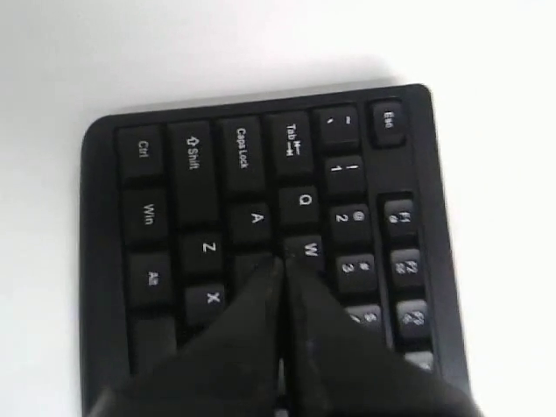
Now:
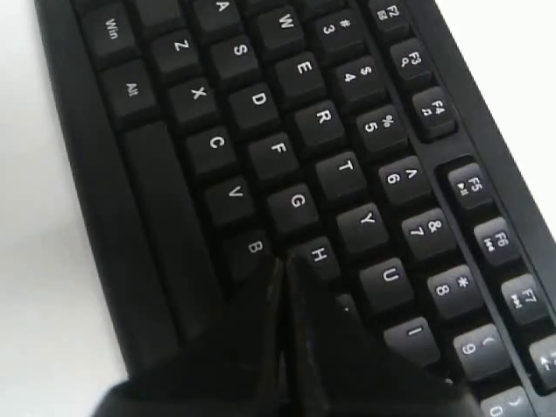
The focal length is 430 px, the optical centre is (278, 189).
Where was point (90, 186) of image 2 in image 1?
[91, 361]
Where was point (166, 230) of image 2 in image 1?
out of view
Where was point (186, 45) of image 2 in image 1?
[213, 248]
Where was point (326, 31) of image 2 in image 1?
[346, 269]
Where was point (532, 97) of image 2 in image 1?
[522, 356]
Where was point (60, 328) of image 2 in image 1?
out of view
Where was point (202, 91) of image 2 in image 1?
[217, 299]
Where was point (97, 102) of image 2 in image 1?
[117, 280]
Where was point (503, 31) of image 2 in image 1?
[513, 283]
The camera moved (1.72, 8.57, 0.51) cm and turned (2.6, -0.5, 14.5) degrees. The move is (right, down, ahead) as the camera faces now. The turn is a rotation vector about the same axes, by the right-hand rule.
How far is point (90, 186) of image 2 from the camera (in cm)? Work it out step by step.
In image 1: (91, 361)
Lens distortion: small
Without the rotation = (91, 361) rotated by (-2.6, 0.5, -14.5) degrees = (144, 425)
Parallax in y = 425 - 186 = 239 px
Pixels from centre = 425 - 189 = 236 px
Depth = (focal length * move down - pixels from centre * move ahead) / parallax = (430 * 8.57 - 236 * 0.51) / 239 = (3685.1 - 120.36) / 239 = 3564.74 / 239 = 14.9 cm
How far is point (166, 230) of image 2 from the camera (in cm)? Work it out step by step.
In image 1: out of view, so can't triangulate
Depth: about 14.4 cm
